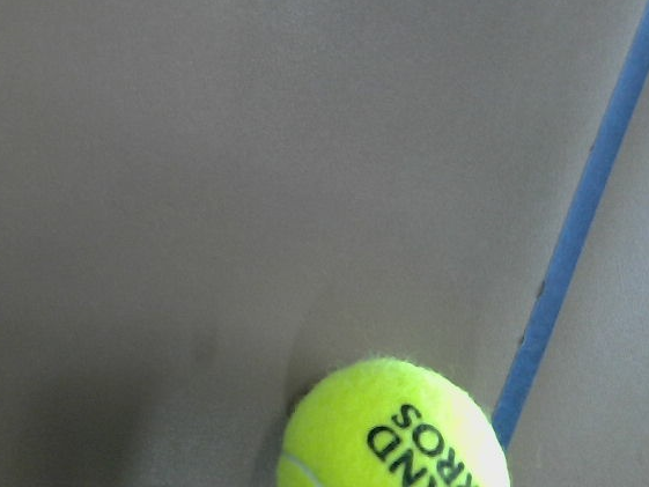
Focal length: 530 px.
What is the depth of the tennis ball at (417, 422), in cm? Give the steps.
True span ≈ 5.9 cm
Edges: (288, 422), (488, 422)
Span in pixels = 488 − 288 = 200 px
Distance from the camera = focal length × true span ÷ span in pixels = 530 × 5.9 ÷ 200 = 15.6 cm
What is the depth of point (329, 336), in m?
0.20
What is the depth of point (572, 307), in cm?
20.2
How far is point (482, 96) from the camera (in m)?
0.20
